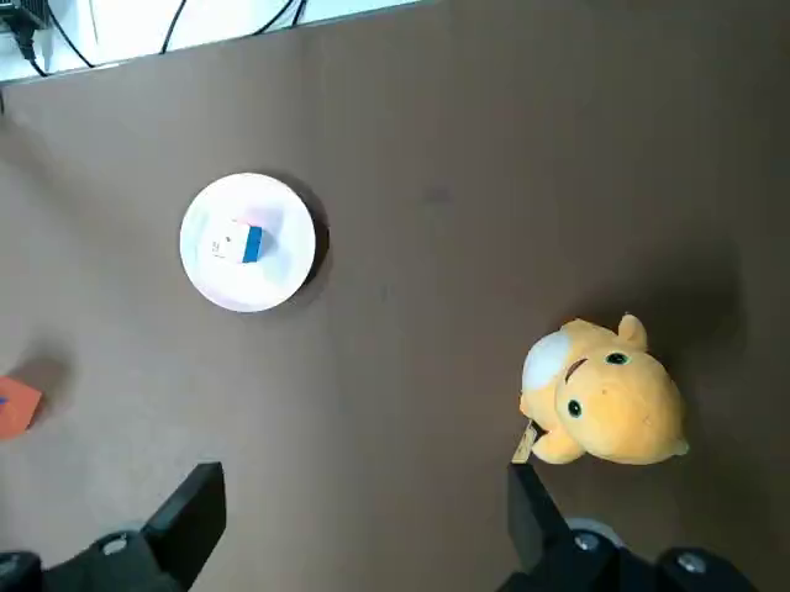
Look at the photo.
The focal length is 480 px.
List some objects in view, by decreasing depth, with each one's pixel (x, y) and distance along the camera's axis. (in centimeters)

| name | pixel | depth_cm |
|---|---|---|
| white round plate | [289, 247] | 63.6 |
| orange block | [19, 402] | 63.4 |
| yellow plush toy | [593, 389] | 43.3 |

